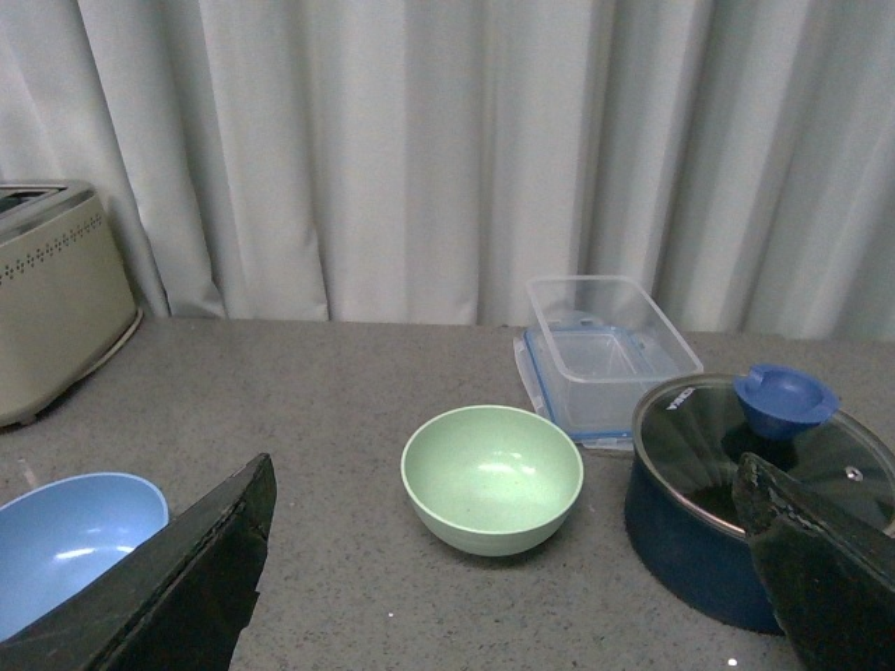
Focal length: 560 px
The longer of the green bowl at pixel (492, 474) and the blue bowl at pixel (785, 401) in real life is the green bowl.
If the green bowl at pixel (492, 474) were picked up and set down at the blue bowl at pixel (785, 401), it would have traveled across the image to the right.
